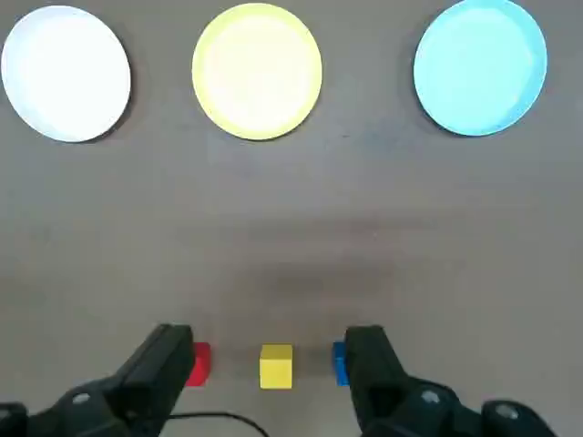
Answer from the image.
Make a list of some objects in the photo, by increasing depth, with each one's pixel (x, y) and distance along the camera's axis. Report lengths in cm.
yellow plate: [257, 70], 50.4 cm
light blue plate: [480, 66], 50.6 cm
white plate: [65, 72], 50.9 cm
yellow cube: [275, 360], 53.5 cm
red cube: [200, 372], 53.8 cm
blue cube: [338, 347], 56.6 cm

